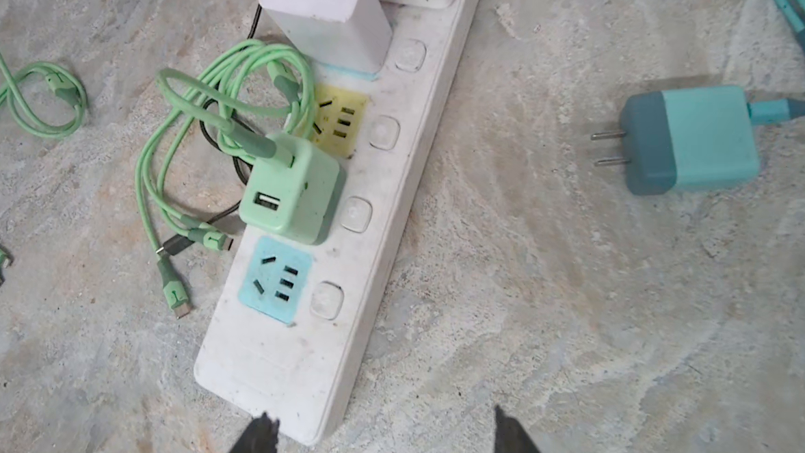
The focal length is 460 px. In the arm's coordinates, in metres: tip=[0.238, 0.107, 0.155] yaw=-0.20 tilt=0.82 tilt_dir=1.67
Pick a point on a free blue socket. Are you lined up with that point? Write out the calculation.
Free blue socket: at (275, 281)
Spot straight below the gripper: (467, 380)
Gap right in the picture ~ -0.092 m
Gap up in the picture ~ 0.046 m
Picture right, in the arm's axes = (cos(yaw), sin(yaw)) = (cos(-0.20), sin(-0.20)) = (0.980, -0.199)
Picture up, in the arm's axes = (-sin(yaw), cos(yaw)) = (0.199, 0.980)
Move = gap right * picture right + gap up * picture up = -0.092 * (0.980, -0.199) + 0.046 * (0.199, 0.980) = (-0.081, 0.063) m
New position = tip + move = (0.238, 0.107) + (-0.081, 0.063) = (0.157, 0.170) m
Distance to move = sqrt((-0.081)**2 + 0.063**2) = 0.103 m
Lined up (within 0.02 m)? 0.103 >= 0.02, so no
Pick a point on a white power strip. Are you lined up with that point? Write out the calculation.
White power strip: at (291, 365)
Spot straight below the gripper: (467, 380)
Gap right in the picture ~ -0.081 m
Gap up in the picture ~ 0.008 m
Picture right, in the arm's axes = (cos(yaw), sin(yaw)) = (cos(-0.20), sin(-0.20)) = (0.980, -0.199)
Picture up, in the arm's axes = (-sin(yaw), cos(yaw)) = (0.199, 0.980)
Move = gap right * picture right + gap up * picture up = -0.081 * (0.980, -0.199) + 0.008 * (0.199, 0.980) = (-0.078, 0.024) m
New position = tip + move = (0.238, 0.107) + (-0.078, 0.024) = (0.160, 0.131) m
Distance to move = sqrt((-0.078)**2 + 0.024**2) = 0.082 m
Lined up (within 0.02 m)? 0.082 >= 0.02, so no
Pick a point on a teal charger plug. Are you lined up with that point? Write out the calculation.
Teal charger plug: at (687, 137)
Spot straight below the gripper: (467, 380)
Gap right in the picture ~ 0.105 m
Gap up in the picture ~ 0.096 m
Picture right, in the arm's axes = (cos(yaw), sin(yaw)) = (cos(-0.20), sin(-0.20)) = (0.980, -0.199)
Picture up, in the arm's axes = (-sin(yaw), cos(yaw)) = (0.199, 0.980)
Move = gap right * picture right + gap up * picture up = 0.105 * (0.980, -0.199) + 0.096 * (0.199, 0.980) = (0.122, 0.073) m
New position = tip + move = (0.238, 0.107) + (0.122, 0.073) = (0.360, 0.180) m
Distance to move = sqrt(0.122**2 + 0.073**2) = 0.142 m
Lined up (within 0.02 m)? 0.142 >= 0.02, so no
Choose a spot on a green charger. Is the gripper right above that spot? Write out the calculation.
Green charger: at (297, 189)
Spot straight below the gripper: (467, 380)
Gap right in the picture ~ -0.057 m
Gap up in the picture ~ 0.076 m
Picture right, in the arm's axes = (cos(yaw), sin(yaw)) = (cos(-0.20), sin(-0.20)) = (0.980, -0.199)
Picture up, in the arm's axes = (-sin(yaw), cos(yaw)) = (0.199, 0.980)
Move = gap right * picture right + gap up * picture up = -0.057 * (0.980, -0.199) + 0.076 * (0.199, 0.980) = (-0.041, 0.086) m
New position = tip + move = (0.238, 0.107) + (-0.041, 0.086) = (0.197, 0.193) m
Distance to move = sqrt((-0.041)**2 + 0.086**2) = 0.095 m
Lined up (within 0.02 m)? 0.095 >= 0.02, so no
